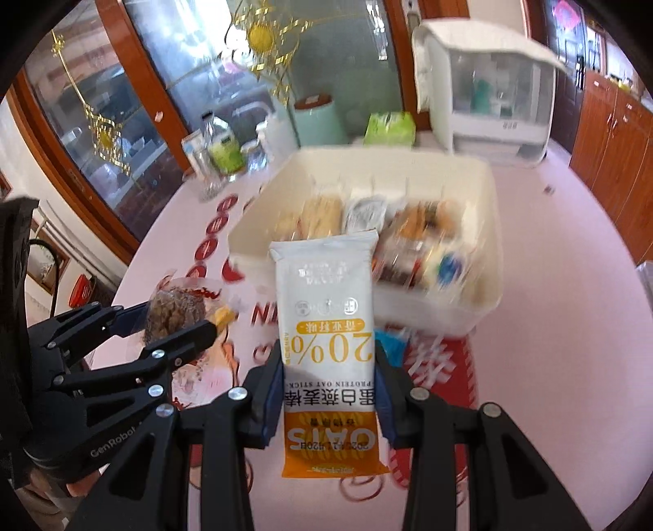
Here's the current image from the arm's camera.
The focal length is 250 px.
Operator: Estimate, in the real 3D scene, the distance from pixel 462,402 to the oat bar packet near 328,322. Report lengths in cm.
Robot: 20.9 cm
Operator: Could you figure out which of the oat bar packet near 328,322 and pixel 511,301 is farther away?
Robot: pixel 511,301
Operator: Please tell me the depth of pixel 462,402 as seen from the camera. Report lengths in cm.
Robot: 21.0 cm
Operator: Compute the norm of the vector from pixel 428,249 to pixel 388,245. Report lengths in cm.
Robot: 5.5 cm
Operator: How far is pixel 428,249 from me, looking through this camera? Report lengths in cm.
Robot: 26.7 cm
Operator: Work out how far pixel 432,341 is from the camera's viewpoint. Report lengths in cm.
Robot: 25.7 cm
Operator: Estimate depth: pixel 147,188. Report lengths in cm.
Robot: 122.9 cm
